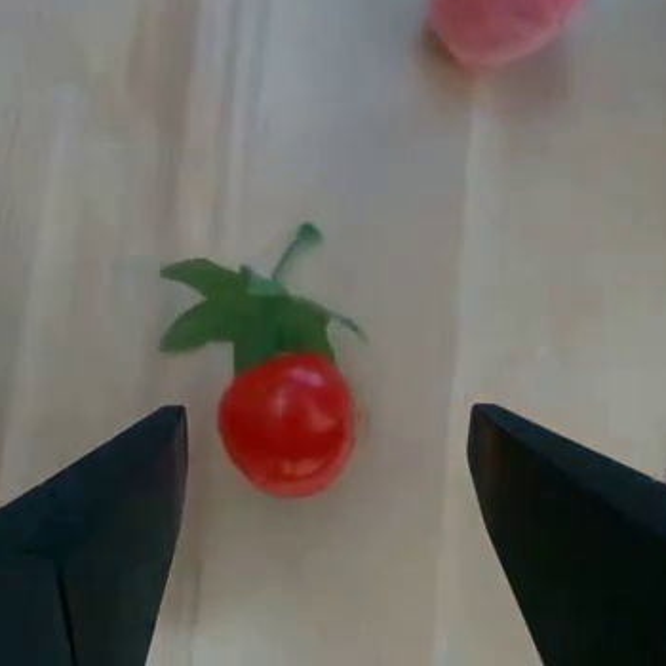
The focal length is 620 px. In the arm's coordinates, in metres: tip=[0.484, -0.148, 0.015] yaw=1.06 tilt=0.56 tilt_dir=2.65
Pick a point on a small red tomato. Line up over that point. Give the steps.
Small red tomato: pixel (286, 402)
Where the gripper would land: (332, 432)
Offset right in the image ≈ -0.008 m
Offset up in the image ≈ 0.006 m
Image right, in the arm's axes = (cos(yaw), sin(yaw)) = (cos(1.06), sin(1.06)) = (0.489, 0.872)
Image up, in the arm's axes = (-sin(yaw), cos(yaw)) = (-0.872, 0.489)
Move = offset right × image right + offset up × image up = -0.008 × (0.489, 0.872) + 0.006 × (-0.872, 0.489) = (-0.009, -0.004) m
Goal = tip + move = (0.484, -0.148) + (-0.009, -0.004) = (0.475, -0.152) m
Length of the move = √((-0.009)² + (-0.004)²) = 0.010 m
Lined up already (within 0.02 m)? 0.010 < 0.02, so yes
